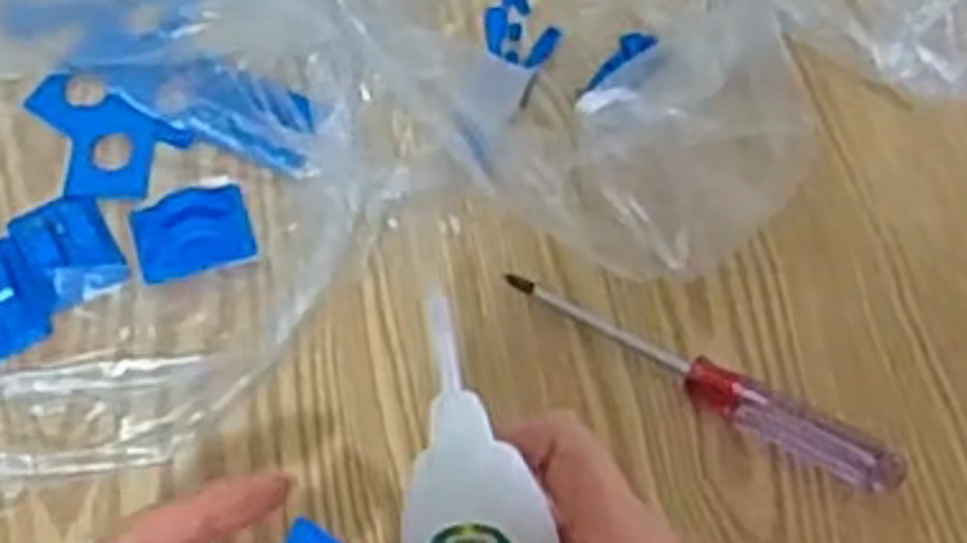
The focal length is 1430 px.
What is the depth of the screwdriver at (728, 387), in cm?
50.9
